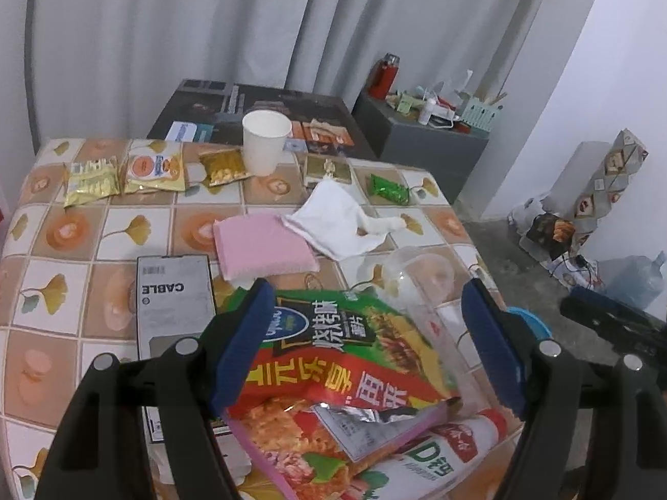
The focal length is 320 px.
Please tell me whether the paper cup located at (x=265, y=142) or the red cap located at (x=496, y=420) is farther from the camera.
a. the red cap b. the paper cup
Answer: b. the paper cup
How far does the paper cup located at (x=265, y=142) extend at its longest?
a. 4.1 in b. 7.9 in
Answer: a. 4.1 in
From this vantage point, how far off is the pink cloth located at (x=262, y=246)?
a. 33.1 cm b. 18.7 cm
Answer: a. 33.1 cm
